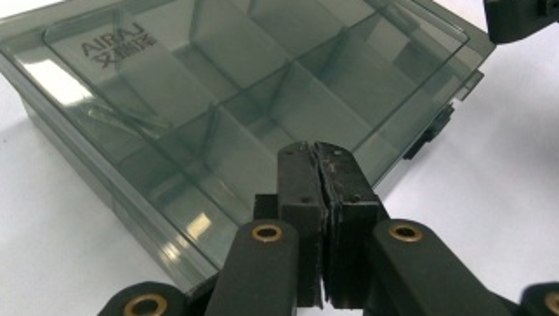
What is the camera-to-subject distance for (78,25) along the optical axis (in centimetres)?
15.7

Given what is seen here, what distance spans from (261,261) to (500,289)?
186 millimetres

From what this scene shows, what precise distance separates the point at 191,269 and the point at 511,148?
0.25 meters

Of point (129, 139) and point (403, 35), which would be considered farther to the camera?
point (403, 35)

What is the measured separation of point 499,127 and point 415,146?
0.10 metres

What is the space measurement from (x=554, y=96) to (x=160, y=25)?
1.056ft

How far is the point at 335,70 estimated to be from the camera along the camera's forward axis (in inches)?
8.55

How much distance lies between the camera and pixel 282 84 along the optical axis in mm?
187

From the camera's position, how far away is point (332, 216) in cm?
8.2

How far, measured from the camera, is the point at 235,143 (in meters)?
0.16

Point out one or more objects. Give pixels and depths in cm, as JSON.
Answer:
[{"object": "box", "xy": [236, 75], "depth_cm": 20.9}]

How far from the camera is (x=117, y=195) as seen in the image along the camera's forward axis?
12.6cm

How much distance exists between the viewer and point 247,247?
0.07 m

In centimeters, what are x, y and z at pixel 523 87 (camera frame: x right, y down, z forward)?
(20.2, -5.8, 31.6)

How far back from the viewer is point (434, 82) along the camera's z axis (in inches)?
8.02

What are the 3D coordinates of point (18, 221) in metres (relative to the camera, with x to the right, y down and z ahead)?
(-0.101, 0.025, 0.142)

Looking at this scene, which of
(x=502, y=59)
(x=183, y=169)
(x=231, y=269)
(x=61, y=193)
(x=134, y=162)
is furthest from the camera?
(x=502, y=59)

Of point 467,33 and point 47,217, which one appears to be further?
point 467,33
